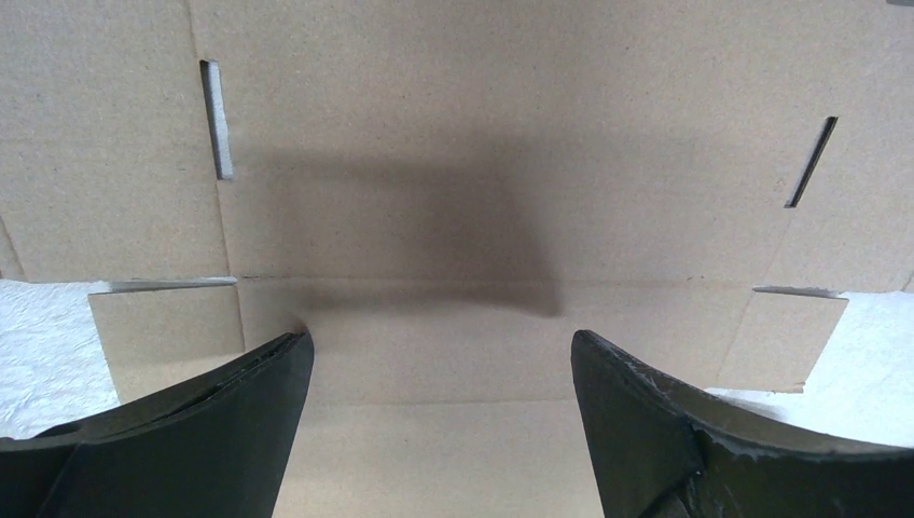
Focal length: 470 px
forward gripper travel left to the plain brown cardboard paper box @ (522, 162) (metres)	0.031
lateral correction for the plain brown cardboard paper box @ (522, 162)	right
